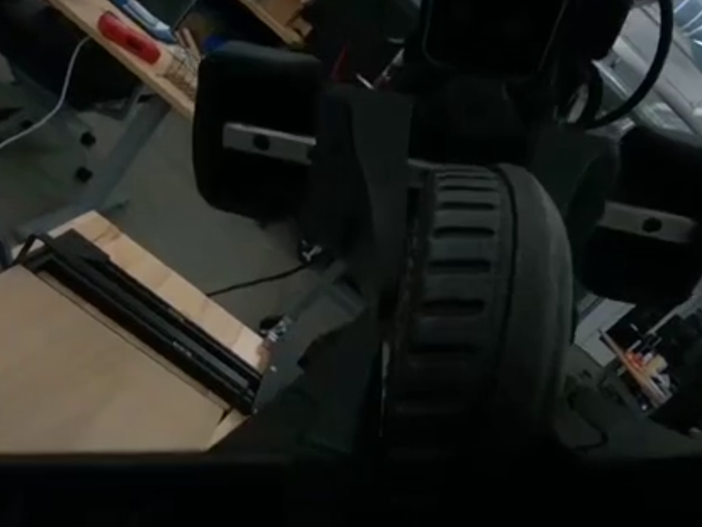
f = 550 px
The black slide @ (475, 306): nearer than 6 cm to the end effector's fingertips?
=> Yes
